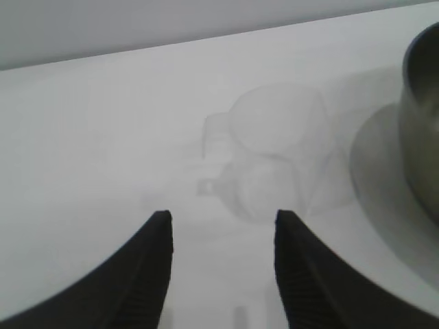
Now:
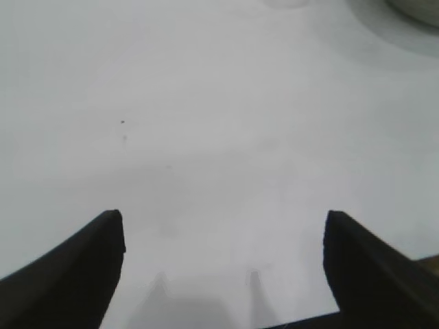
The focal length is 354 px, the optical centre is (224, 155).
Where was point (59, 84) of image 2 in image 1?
out of view
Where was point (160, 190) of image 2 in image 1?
out of view
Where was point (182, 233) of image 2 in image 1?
out of view
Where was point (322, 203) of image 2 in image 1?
out of view
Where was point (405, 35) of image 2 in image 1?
out of view
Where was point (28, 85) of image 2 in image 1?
out of view
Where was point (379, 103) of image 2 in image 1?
out of view
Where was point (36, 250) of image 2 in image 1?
out of view
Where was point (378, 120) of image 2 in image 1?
out of view
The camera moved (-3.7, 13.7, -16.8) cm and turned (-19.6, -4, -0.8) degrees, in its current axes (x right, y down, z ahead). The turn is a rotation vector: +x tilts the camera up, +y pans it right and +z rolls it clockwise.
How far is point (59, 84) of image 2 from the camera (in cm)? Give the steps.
Same point in image 1: out of view, so can't triangulate
Depth by eye ≈ 39.5 cm
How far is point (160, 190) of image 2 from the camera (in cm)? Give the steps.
Same point in image 1: out of view, so can't triangulate
Depth by eye ≈ 34.0 cm
